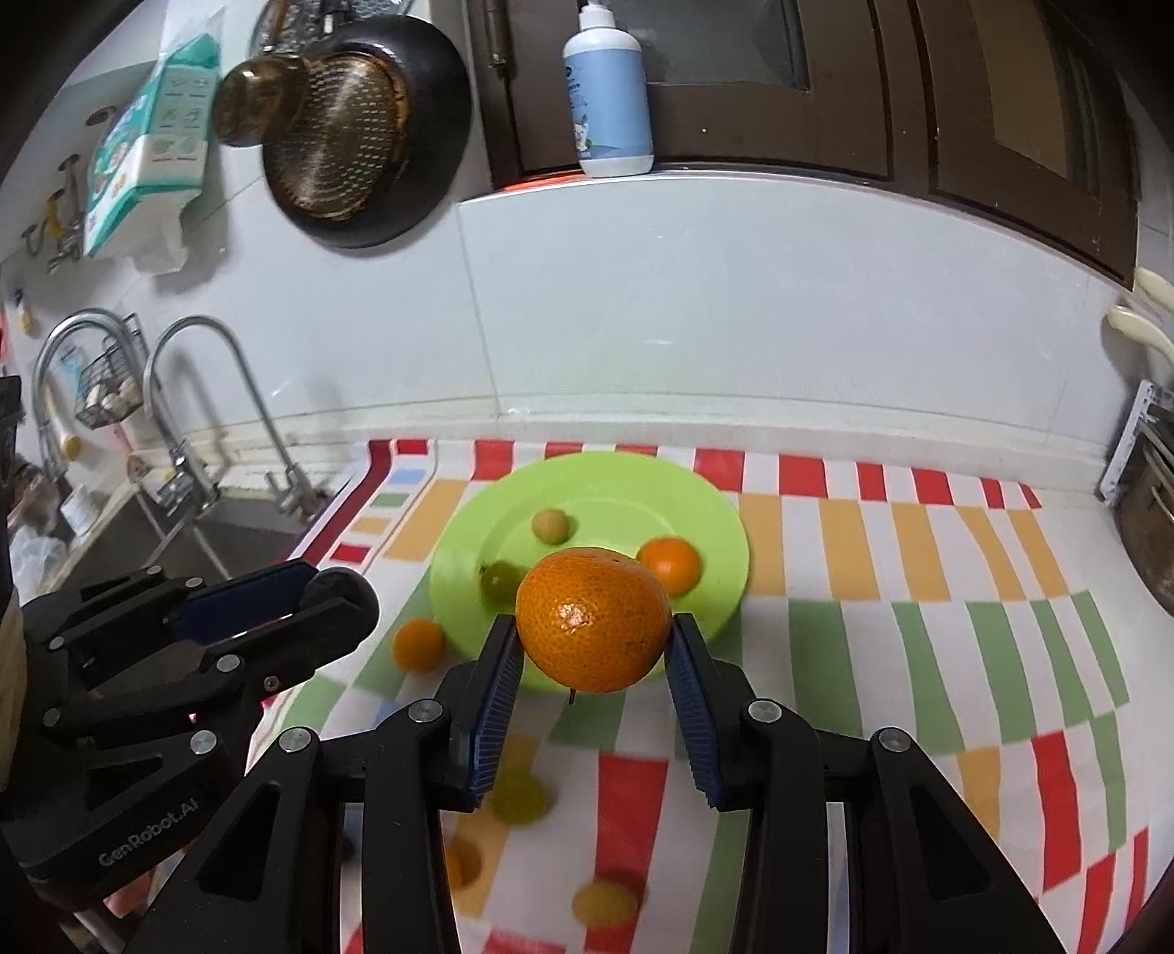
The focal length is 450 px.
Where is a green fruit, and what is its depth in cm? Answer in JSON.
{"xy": [499, 577], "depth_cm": 28.4}
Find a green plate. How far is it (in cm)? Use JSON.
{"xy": [621, 501], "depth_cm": 35.4}
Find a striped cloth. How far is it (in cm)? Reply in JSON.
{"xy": [907, 597], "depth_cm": 25.6}
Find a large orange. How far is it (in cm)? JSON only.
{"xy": [593, 614], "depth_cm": 10.0}
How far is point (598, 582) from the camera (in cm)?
10.4
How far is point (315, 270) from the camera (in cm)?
34.5
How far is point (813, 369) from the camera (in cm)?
33.3
